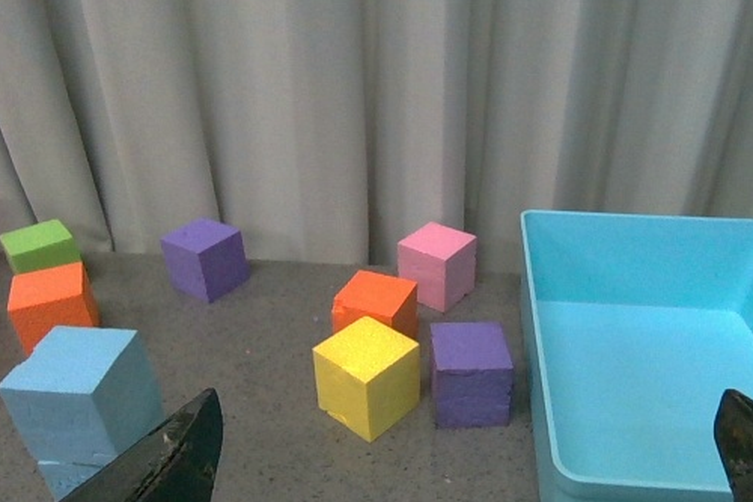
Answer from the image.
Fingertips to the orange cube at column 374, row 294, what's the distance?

43 cm.

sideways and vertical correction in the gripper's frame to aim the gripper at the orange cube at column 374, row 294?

4 cm left, 21 cm down.

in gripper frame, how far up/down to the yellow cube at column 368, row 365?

21 cm down.

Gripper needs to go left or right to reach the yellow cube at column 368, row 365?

Left.

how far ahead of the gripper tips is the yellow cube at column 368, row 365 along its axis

27 cm.

